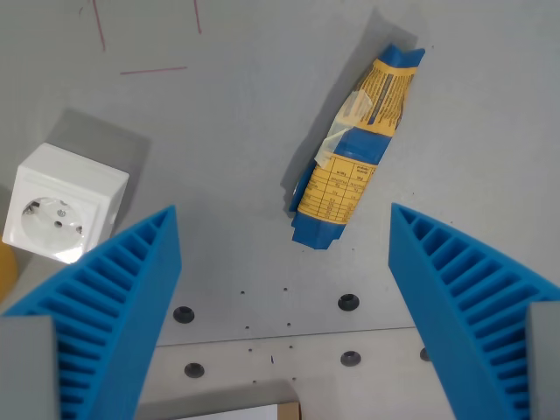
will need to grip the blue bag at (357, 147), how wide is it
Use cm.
Around 4.1 centimeters, I'd say.
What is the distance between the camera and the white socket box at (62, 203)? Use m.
Around 0.366 meters.
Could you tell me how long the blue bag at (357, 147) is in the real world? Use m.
My estimate is 0.147 meters.
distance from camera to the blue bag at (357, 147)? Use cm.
Looks like 36.2 centimeters.
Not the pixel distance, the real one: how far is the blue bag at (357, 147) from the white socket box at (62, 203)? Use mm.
The distance is about 205 millimeters.
